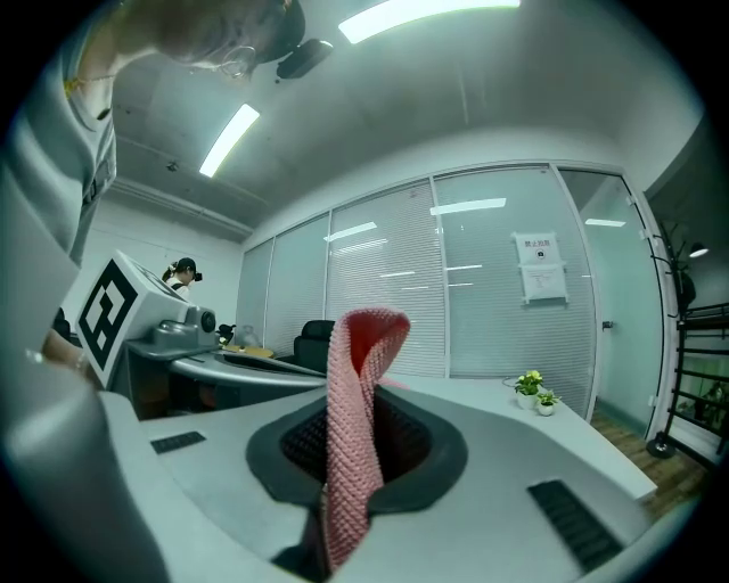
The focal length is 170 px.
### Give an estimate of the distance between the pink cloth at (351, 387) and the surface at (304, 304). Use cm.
About 172.6 centimeters, straight-line.

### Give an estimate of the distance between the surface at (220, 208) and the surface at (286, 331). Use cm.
About 238.9 centimeters, straight-line.

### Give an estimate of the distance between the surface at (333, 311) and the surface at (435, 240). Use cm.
About 102.4 centimeters, straight-line.

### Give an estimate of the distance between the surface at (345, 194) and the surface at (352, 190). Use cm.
About 8.4 centimeters, straight-line.

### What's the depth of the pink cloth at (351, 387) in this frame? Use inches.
That's 3.1 inches.

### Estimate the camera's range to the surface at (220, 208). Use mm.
Maybe 2146 millimeters.

